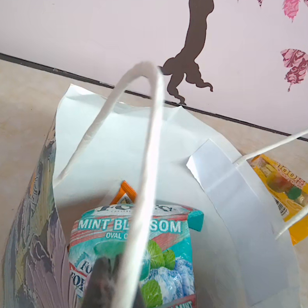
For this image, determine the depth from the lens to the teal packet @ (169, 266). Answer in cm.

Around 22.6 cm.

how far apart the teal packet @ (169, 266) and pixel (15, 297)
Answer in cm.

They're about 13.0 cm apart.

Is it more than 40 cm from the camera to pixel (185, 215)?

No

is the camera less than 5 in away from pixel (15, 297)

No

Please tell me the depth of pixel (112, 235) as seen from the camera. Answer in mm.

Roughly 242 mm.

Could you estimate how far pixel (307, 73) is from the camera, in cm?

Roughly 80.7 cm.

